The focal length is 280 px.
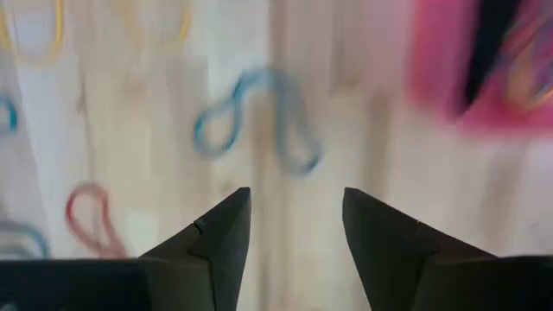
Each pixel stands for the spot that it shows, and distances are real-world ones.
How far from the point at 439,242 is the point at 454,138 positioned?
6.74 inches

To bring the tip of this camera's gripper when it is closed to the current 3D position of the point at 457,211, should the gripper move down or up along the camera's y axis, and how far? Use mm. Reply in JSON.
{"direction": "down", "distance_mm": 25}

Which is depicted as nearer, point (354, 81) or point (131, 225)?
point (354, 81)

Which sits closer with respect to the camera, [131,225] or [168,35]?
[168,35]

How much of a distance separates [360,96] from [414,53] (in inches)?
1.77

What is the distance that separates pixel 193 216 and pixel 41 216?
123mm

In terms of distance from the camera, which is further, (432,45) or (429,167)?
(429,167)

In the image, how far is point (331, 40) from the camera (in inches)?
7.48

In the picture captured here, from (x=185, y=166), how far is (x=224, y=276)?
15.4 centimetres

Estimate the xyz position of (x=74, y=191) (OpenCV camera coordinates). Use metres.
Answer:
(-0.157, 0.028, 0.217)

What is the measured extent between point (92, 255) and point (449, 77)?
308 mm

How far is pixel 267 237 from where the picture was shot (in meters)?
0.22

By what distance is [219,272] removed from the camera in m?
0.07

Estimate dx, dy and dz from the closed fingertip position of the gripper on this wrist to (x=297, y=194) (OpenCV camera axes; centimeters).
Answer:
(0.7, 1.2, 10.7)

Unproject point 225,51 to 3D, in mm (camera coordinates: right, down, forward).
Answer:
(-34, -71, 193)

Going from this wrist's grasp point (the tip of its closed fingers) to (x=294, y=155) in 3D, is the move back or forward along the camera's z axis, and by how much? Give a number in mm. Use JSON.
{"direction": "forward", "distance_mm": 100}

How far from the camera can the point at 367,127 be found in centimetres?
20.3

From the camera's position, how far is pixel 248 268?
0.759 feet

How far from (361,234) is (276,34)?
14.9 cm

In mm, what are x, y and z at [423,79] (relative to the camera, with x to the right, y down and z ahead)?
(104, -52, 194)

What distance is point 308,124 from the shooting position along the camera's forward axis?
203 mm

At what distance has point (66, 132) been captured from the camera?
20.7cm

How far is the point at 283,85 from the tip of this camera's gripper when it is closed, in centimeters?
11.1

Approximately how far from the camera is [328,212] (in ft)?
0.72

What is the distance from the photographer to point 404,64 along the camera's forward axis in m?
0.19
